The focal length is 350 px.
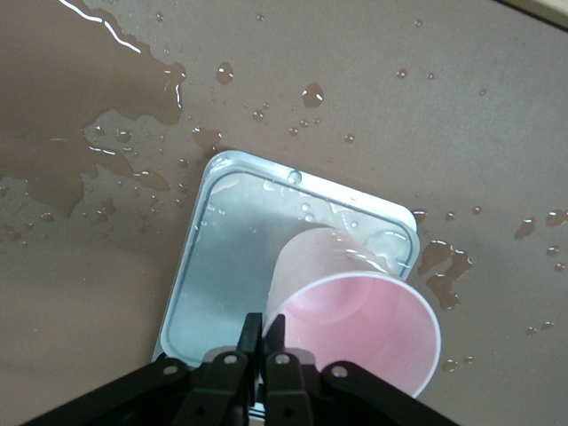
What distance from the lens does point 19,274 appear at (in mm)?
253

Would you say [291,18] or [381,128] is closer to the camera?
[291,18]

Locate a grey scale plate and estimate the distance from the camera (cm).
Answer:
[214,265], 21.6 cm

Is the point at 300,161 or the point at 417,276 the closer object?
the point at 300,161

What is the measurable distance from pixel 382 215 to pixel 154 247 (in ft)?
0.53

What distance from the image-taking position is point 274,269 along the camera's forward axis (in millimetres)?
208

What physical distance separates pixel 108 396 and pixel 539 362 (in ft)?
1.15

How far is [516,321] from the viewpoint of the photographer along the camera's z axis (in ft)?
0.94

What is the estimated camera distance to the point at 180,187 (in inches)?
9.38

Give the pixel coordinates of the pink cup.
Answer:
[355,310]

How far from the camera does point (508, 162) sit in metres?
0.24

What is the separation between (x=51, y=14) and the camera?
0.666 ft

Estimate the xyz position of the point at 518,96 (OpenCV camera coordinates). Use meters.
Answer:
(0.157, -0.082, 0.231)

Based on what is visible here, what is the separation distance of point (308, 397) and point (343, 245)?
100 millimetres

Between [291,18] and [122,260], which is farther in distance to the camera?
[122,260]

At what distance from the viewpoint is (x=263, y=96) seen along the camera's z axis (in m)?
0.22

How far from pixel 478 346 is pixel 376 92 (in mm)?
231

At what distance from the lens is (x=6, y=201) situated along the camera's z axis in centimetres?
23.6

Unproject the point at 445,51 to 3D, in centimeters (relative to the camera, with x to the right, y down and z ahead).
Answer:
(10.2, -10.7, 22.0)
